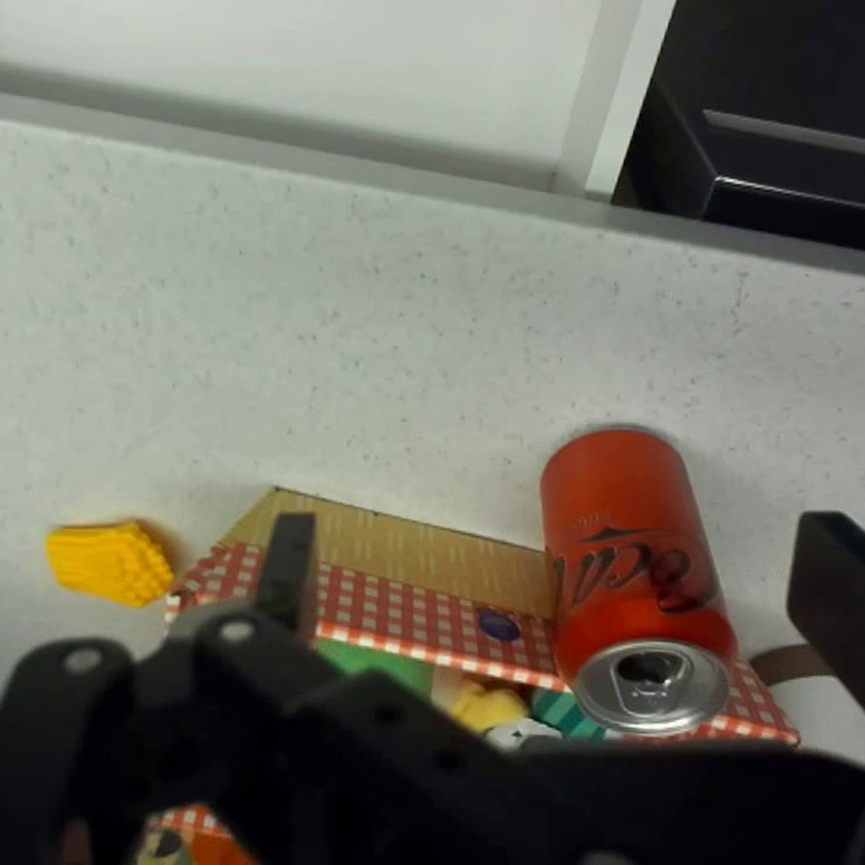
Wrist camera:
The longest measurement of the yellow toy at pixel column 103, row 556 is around 6.0 cm.
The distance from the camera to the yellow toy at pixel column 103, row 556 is 44.5 cm.
